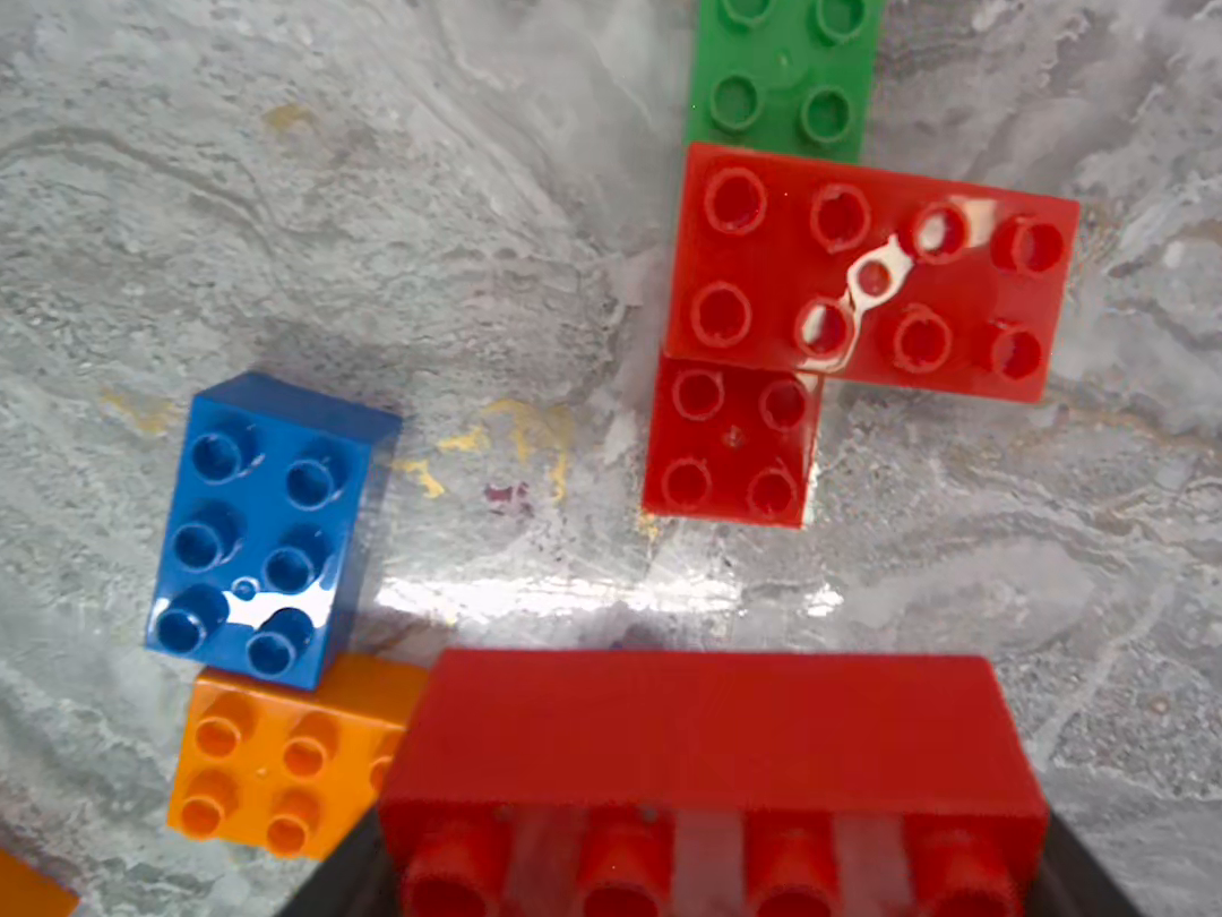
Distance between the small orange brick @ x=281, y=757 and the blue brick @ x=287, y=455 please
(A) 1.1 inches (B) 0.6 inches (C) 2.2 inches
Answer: (C)
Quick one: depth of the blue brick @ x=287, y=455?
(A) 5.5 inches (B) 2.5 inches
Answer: (A)
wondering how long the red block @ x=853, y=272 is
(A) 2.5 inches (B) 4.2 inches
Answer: (A)
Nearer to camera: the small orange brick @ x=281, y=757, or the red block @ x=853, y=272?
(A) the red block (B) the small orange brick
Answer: (A)
